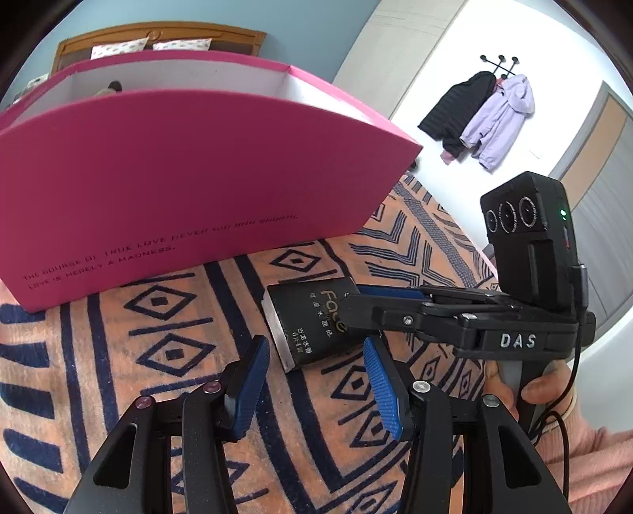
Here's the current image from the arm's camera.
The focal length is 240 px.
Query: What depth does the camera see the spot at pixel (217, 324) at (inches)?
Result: 5.0 inches
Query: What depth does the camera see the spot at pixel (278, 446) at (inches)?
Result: 4.0 inches
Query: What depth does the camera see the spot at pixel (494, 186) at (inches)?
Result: 43.4 inches
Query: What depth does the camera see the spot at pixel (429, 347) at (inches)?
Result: 7.4 inches
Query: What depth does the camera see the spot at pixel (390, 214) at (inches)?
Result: 11.8 inches
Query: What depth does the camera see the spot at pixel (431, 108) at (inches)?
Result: 50.0 inches
